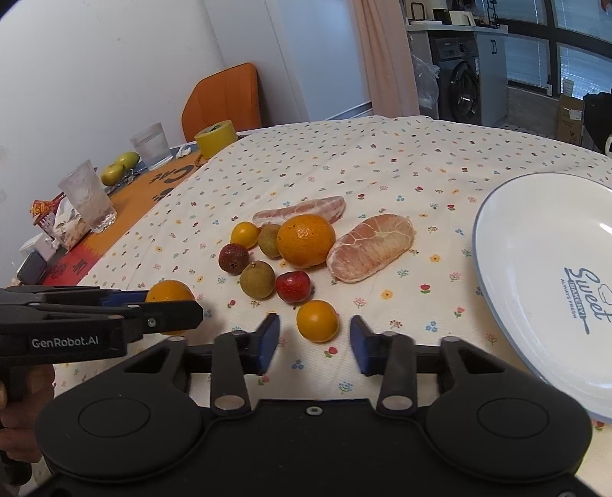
Question: How far away does the small smooth orange kumquat-like fruit near (318, 320) sit from the point where this was shot? Answer in a sentence.
Answer: It's 165 millimetres away.

Question: From the small smooth orange kumquat-like fruit near (318, 320), how far is the surface at (346, 137)? Tell me briefly.
Answer: Looks like 332 millimetres.

Question: Is the surface at (508, 52) set back farther from the camera than the surface at (548, 160)?
Answer: Yes.

Question: Can you measure the surface at (165, 59) to the surface at (393, 440)? Answer in a sentence.
Answer: It's about 1460 millimetres.

